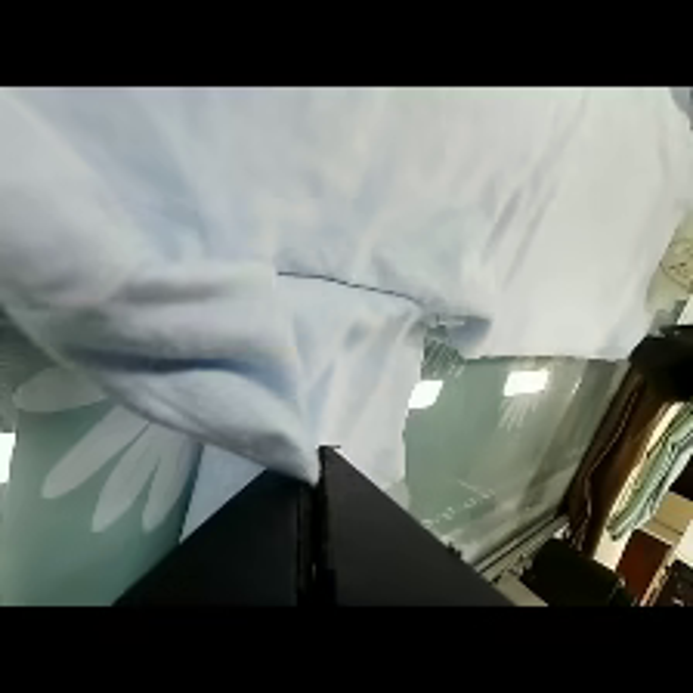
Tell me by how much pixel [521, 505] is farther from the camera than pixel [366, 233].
Subtracting the depth of pixel [366, 233] from that of pixel [521, 505] gives 36.9 cm.
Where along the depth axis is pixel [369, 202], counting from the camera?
The distance between the camera and pixel [369, 202] comes out to 22.2 cm.
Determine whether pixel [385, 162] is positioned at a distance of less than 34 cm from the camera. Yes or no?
Yes
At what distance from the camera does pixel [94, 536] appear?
The picture puts pixel [94, 536] at a depth of 19.4 cm.
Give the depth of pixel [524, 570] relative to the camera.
The camera sees pixel [524, 570] at a depth of 63.0 cm.
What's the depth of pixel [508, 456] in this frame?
Pixel [508, 456] sits 50.0 cm from the camera.
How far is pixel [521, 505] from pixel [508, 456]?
Going straight from pixel [521, 505] to pixel [508, 456] covers 11.3 cm.
